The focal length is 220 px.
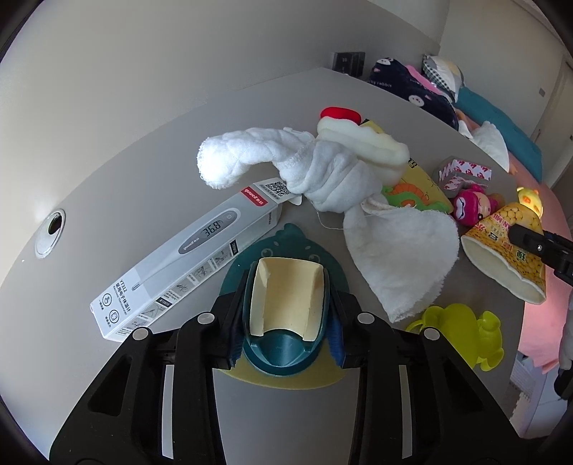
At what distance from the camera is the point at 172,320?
4.55 inches

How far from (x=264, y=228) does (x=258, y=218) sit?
0.051ft

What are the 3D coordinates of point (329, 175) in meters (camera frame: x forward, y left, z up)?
(0.135, -0.026, 0.033)

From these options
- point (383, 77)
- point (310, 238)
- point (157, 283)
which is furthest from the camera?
point (383, 77)

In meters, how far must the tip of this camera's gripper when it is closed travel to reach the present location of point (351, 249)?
0.05

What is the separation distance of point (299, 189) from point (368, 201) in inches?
1.80

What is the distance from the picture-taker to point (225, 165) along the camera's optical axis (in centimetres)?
13.2

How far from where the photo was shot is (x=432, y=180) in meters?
0.18

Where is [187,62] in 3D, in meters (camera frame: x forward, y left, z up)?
(0.200, 0.126, 0.210)

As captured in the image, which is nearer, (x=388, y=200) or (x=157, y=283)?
(x=157, y=283)

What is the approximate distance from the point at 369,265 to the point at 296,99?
0.26 meters

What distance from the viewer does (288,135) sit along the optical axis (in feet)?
0.45

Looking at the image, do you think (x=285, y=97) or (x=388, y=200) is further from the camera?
(x=285, y=97)

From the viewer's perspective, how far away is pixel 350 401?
0.10m

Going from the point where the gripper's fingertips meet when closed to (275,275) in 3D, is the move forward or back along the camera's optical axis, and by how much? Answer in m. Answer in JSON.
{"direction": "back", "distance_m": 0.045}

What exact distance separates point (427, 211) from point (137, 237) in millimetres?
207

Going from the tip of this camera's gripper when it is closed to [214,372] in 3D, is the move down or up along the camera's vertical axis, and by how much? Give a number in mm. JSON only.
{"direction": "down", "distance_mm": 48}

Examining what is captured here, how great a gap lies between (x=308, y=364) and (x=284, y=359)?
1.9 cm

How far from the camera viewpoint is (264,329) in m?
0.08

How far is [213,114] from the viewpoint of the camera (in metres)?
0.25

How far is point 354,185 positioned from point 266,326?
0.10 m

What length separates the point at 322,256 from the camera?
0.14m

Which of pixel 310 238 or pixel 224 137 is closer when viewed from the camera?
pixel 224 137

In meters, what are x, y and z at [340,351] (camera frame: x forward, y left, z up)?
(0.069, -0.019, -0.044)

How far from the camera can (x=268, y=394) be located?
0.10 meters

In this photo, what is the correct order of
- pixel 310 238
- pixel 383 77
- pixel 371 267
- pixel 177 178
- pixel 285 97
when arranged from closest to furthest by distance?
pixel 371 267, pixel 310 238, pixel 177 178, pixel 285 97, pixel 383 77

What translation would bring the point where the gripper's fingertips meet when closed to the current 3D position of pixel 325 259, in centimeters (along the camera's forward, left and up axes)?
(0.7, -2.4, 1.5)
